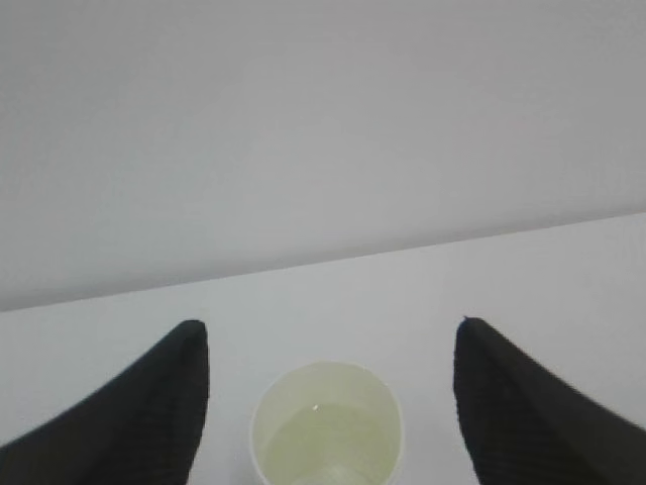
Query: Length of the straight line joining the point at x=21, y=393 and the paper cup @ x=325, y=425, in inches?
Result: 8.7 inches
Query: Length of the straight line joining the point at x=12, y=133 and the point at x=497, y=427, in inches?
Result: 15.9 inches
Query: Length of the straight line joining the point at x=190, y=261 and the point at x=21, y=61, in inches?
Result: 8.5 inches
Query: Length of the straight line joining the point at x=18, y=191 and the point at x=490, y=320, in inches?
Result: 15.5 inches
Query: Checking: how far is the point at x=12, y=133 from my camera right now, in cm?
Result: 37.8 centimeters
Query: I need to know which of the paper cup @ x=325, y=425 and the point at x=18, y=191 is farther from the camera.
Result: The point at x=18, y=191
